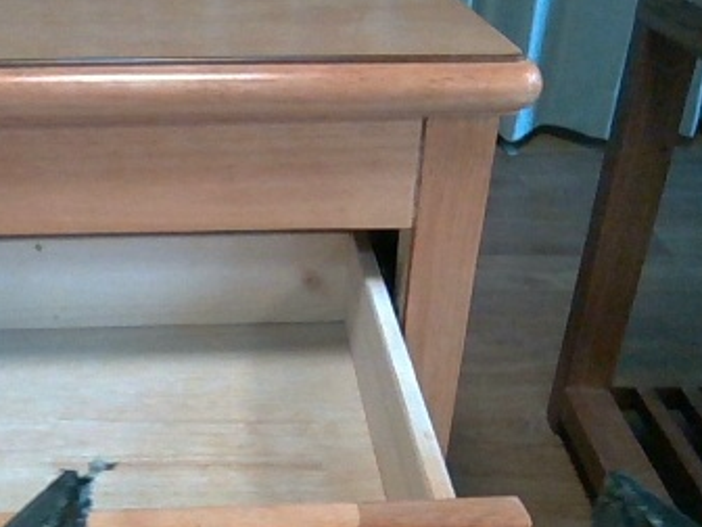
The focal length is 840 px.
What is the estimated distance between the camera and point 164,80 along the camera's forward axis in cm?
37.8

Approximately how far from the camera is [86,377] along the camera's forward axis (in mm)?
490

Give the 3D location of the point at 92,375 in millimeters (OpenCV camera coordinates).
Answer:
(-158, 68, 493)

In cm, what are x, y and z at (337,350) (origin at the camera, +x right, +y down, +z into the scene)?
(-1.0, 5.5, 52.8)

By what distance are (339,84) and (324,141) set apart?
0.03 m

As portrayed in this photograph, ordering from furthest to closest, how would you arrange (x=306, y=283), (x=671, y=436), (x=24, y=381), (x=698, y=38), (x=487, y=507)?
(x=671, y=436) → (x=698, y=38) → (x=306, y=283) → (x=24, y=381) → (x=487, y=507)

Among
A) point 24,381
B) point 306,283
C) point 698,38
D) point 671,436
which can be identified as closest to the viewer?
point 24,381

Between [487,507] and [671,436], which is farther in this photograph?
[671,436]

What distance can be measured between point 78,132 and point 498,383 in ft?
2.42

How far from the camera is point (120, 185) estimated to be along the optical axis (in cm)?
41.0

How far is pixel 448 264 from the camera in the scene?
1.516ft

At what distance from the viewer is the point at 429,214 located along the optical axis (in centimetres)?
44.5

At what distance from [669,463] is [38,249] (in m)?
0.64

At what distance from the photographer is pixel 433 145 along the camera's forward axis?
1.396 feet

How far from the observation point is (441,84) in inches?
15.78

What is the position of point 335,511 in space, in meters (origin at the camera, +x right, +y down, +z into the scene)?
(-0.005, 0.081, 0.268)

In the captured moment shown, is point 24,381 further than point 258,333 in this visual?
No

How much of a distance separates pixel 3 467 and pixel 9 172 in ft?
0.51

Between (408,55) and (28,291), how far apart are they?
283mm

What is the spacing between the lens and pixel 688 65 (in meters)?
0.74

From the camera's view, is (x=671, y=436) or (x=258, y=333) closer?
(x=258, y=333)

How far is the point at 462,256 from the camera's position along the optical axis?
46.0 cm

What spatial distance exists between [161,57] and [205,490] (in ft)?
0.71
